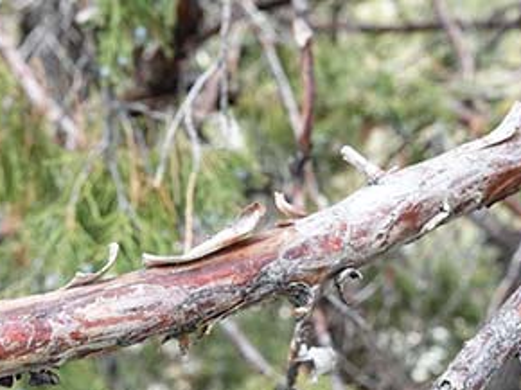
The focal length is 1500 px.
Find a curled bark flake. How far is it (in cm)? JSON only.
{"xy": [216, 239], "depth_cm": 53.1}
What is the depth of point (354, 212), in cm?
54.9
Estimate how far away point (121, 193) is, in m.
0.793
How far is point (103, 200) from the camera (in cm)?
82.3
